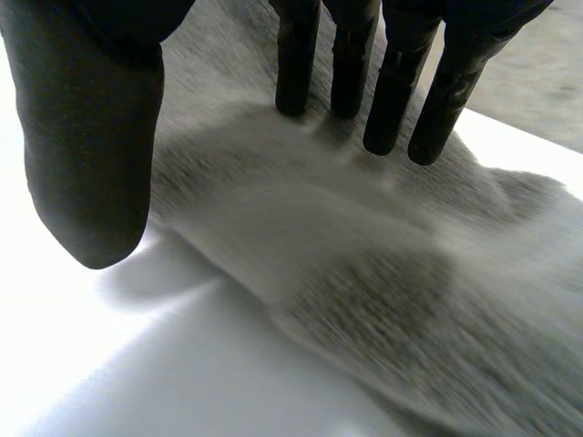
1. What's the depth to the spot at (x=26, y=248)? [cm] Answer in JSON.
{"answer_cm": 28.7}
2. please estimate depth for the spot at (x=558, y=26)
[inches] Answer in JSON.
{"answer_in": 20.5}
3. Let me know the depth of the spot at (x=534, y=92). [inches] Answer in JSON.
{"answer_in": 22.1}
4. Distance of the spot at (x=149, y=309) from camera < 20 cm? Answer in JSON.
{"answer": false}
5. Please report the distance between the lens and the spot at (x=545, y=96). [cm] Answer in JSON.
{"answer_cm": 55.5}
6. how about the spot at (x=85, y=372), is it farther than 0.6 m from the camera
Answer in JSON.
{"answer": false}
